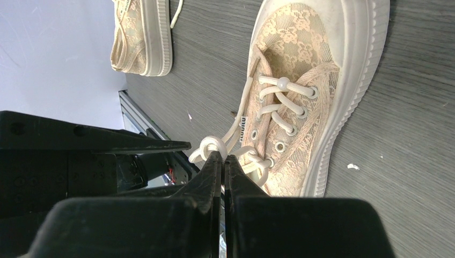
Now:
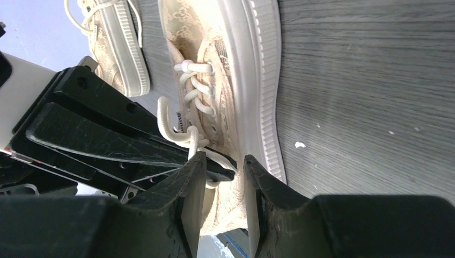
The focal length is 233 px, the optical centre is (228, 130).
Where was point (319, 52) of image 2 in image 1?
[410, 99]
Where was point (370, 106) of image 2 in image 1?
[446, 154]
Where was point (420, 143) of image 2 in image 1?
out of view
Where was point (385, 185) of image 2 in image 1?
[434, 216]
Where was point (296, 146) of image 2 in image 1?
[349, 167]
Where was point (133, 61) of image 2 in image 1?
[161, 41]
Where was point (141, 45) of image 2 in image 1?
[172, 26]
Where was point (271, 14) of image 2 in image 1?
[377, 57]
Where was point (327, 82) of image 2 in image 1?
[407, 125]
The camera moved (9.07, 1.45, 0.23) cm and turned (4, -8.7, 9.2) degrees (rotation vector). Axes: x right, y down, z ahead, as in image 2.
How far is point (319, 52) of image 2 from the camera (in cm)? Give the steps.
In image 1: (410, 99)
Lens distortion: small
Corrected for the turn = (410, 99) rotated by (-4, 8.7, -9.2) degrees = (465, 77)
Shift in x = 465 - 319 = 146 px
Pixels from centre = 465 - 228 = 237 px
Depth = (focal length * move right - pixels from centre * move ahead) / shift = (233 * 9.07 - 237 * 0.23) / 146 = (2113.31 - 54.51) / 146 = 2058.8 / 146 = 14.1 cm
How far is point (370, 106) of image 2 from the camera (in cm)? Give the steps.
In image 1: (446, 154)
Lens distortion: small
Corrected for the turn = (446, 154) rotated by (-4, 8.7, -9.2) degrees = (528, 131)
Shift in x = 528 - 370 = 158 px
Pixels from centre = 528 - 228 = 300 px
Depth = (focal length * move right - pixels from centre * move ahead) / shift = (233 * 9.07 - 300 * 0.23) / 158 = (2113.31 - 69) / 158 = 2044.31 / 158 = 12.9 cm
